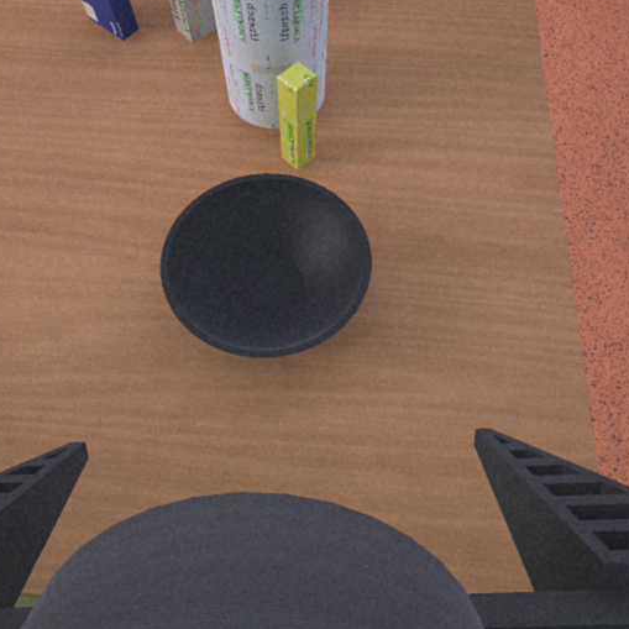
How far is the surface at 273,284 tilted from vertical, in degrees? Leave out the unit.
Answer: 90
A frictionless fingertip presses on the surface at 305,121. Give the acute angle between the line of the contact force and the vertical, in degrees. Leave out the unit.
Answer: 90
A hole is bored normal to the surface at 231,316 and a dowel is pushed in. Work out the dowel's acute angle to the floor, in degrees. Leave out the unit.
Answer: 49
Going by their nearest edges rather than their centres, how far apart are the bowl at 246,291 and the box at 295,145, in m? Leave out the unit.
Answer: 0.037
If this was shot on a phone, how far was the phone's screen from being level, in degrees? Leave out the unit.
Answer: 24
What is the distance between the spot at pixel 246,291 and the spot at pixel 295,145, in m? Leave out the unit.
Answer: 0.108
